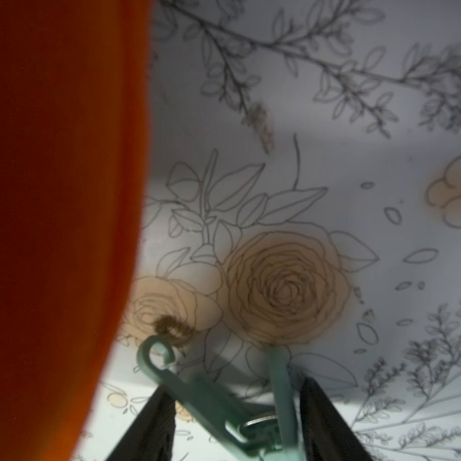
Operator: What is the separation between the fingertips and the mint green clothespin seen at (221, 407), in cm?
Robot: 1.0 centimetres
